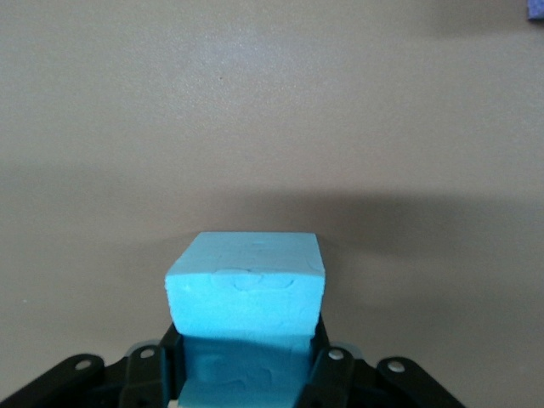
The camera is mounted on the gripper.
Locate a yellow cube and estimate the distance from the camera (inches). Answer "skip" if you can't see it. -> skip
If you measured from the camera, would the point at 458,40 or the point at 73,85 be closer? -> point at 458,40
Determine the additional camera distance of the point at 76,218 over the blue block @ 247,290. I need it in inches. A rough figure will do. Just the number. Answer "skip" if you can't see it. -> 3
